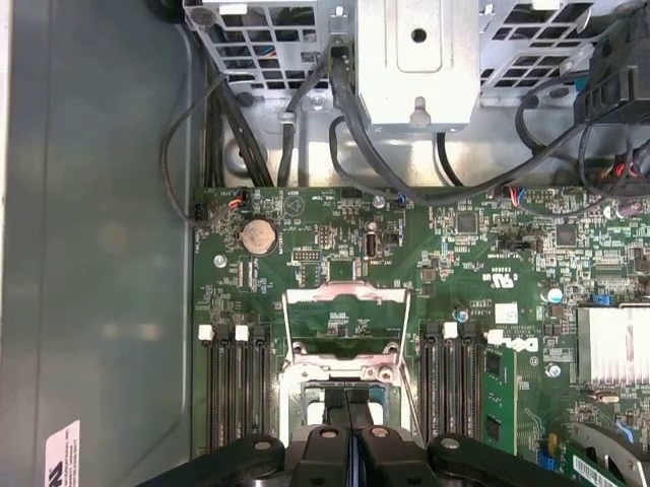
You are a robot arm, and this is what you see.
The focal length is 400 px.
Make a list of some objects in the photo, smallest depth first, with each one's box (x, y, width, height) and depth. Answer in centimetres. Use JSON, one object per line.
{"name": "black plastic connector", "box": [574, 4, 76, 121], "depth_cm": 16.6}
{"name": "black cable", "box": [330, 59, 253, 147], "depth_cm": 17.2}
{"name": "black cable", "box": [328, 117, 73, 84], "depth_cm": 19.4}
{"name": "white perforated drive cage", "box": [185, 0, 449, 130], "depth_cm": 20.0}
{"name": "silver heatsink", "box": [578, 307, 72, 78], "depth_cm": 21.9}
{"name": "black cable", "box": [515, 71, 74, 93], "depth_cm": 22.5}
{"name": "black cable", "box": [159, 74, 71, 154], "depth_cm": 22.5}
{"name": "black RAM slot", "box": [418, 334, 21, 109], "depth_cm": 23.1}
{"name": "black RAM slot", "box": [442, 339, 20, 94], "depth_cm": 23.2}
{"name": "silver metal bracket", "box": [282, 281, 129, 85], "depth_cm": 23.4}
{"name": "green motherboard", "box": [193, 189, 457, 273], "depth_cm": 23.5}
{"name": "black RAM slot", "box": [250, 333, 19, 100], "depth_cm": 23.5}
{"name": "black RAM slot", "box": [232, 342, 16, 98], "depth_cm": 23.6}
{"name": "black RAM slot", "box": [207, 339, 23, 112], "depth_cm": 23.8}
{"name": "black cable", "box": [436, 132, 28, 55], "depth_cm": 24.2}
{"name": "black cable", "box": [217, 83, 56, 104], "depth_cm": 25.3}
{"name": "black cable", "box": [277, 45, 52, 142], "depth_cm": 25.6}
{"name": "black cable", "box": [204, 53, 20, 135], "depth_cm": 25.8}

